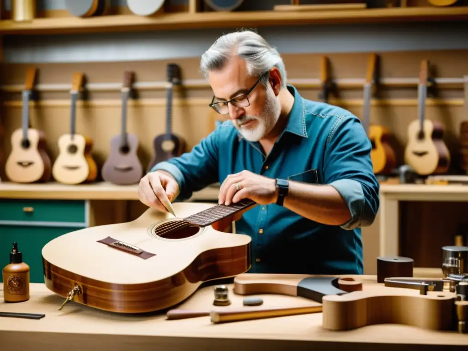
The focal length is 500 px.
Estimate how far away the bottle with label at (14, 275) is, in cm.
114.4
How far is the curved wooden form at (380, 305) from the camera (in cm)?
95.0
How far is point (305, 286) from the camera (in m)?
1.17
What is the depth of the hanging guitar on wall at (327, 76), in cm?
347.1
